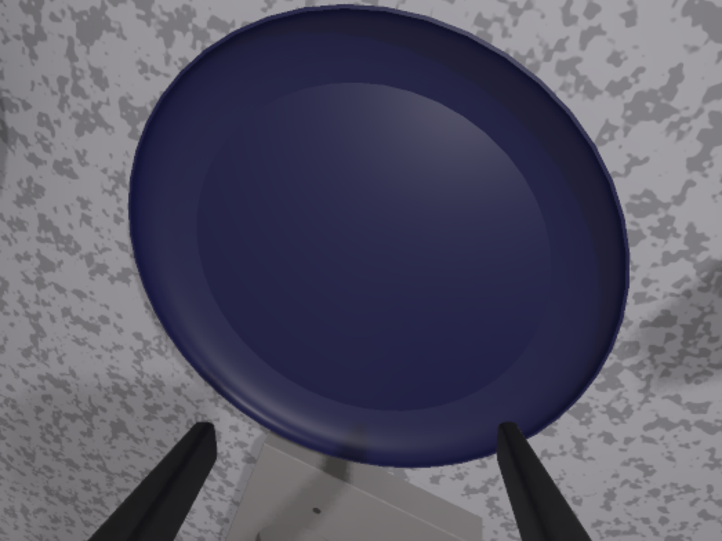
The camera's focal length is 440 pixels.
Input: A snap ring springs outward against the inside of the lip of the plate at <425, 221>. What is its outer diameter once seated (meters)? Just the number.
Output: 0.179
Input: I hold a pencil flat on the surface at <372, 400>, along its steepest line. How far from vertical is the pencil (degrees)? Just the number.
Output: 90
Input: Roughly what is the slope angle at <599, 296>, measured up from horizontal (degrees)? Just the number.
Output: 28
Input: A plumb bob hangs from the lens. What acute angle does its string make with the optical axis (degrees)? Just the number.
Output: 32
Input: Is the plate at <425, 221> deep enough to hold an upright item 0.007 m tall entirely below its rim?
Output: yes
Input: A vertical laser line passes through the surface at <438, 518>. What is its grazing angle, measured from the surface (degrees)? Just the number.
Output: 1
